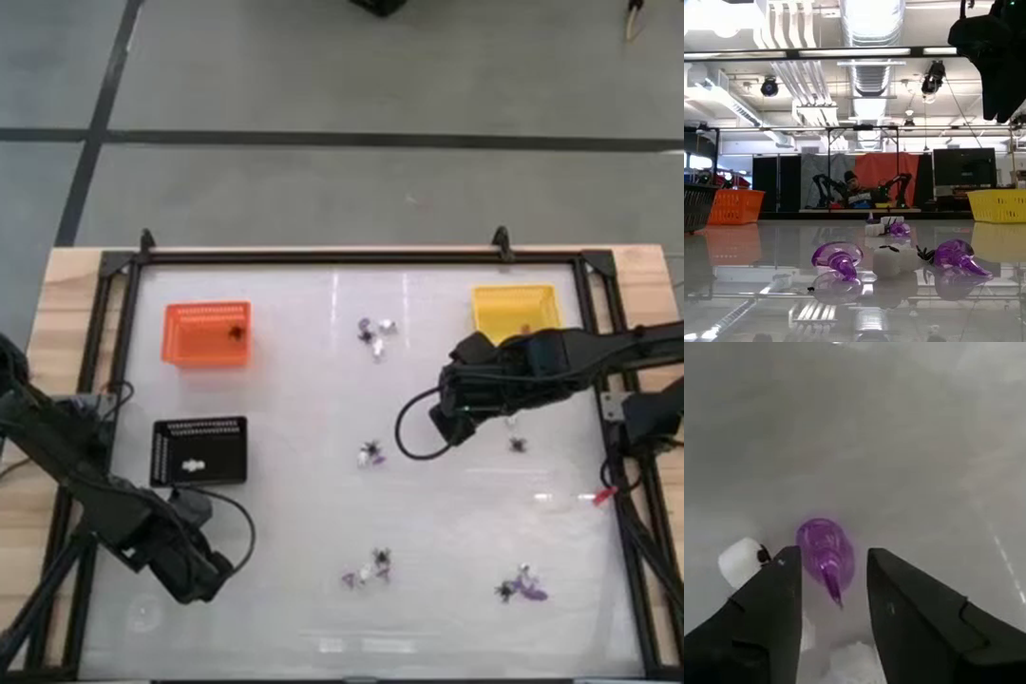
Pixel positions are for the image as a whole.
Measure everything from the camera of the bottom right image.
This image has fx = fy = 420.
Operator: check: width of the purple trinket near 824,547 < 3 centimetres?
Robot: yes
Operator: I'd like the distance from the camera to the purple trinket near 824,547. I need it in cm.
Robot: approximately 12.1 centimetres
